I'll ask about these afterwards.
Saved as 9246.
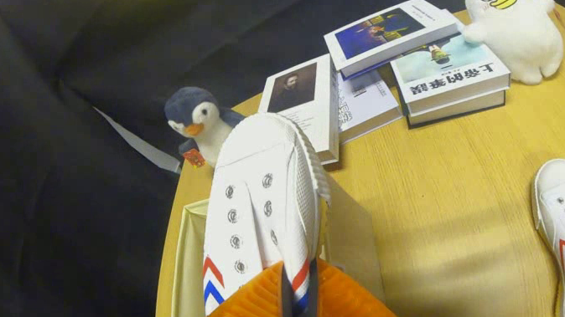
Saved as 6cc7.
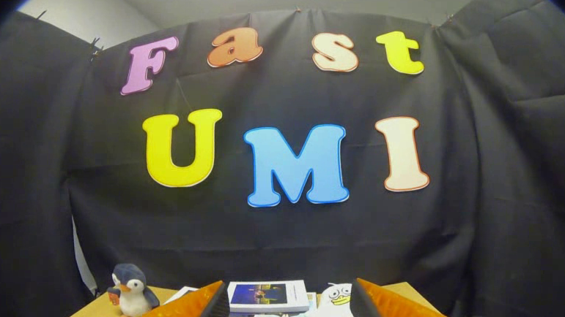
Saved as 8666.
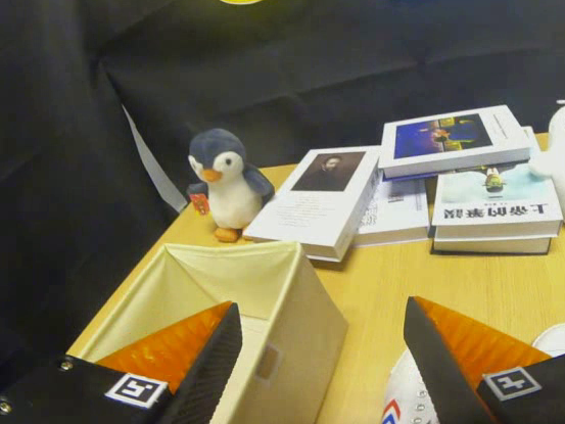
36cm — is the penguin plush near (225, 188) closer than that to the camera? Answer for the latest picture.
No.
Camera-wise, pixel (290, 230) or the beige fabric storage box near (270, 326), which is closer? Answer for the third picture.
The beige fabric storage box near (270, 326).
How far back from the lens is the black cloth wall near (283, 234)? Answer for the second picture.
Approximately 83.8cm.
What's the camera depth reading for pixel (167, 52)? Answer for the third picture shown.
Approximately 82.3cm.
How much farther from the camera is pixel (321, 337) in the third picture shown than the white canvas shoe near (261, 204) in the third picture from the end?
18.1cm.
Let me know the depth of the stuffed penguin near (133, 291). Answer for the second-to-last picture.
Approximately 46.4cm.
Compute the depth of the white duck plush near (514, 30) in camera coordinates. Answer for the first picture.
Approximately 24.6cm.
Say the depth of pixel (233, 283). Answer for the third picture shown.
Approximately 36.8cm.
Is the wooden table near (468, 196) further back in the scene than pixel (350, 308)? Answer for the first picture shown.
Yes.
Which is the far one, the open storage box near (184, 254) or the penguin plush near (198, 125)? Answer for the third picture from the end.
The penguin plush.
